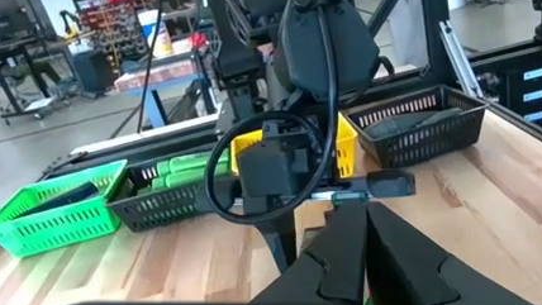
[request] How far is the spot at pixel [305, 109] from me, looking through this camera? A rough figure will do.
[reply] Roughly 32 cm.
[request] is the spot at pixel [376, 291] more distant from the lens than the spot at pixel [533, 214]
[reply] No.
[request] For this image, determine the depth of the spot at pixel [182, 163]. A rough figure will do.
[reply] Roughly 56 cm.
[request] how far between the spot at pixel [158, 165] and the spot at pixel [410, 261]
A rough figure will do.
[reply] Roughly 54 cm.
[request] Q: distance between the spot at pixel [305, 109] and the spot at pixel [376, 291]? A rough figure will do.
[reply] Roughly 24 cm.
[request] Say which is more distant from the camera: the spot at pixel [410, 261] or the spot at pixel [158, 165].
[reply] The spot at pixel [158, 165].
